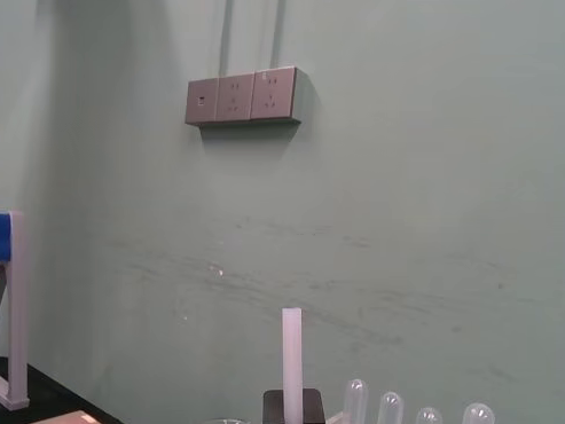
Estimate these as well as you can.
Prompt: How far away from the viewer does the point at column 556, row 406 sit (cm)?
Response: The point at column 556, row 406 sits about 54.5 centimeters away.

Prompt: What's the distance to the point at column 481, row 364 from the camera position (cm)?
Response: Roughly 59.8 centimeters.

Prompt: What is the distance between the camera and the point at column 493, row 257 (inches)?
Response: About 23.8 inches.

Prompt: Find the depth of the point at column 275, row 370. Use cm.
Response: Approximately 78.3 centimeters.

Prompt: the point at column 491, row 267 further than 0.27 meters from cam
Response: Yes

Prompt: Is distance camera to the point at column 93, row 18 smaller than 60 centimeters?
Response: No

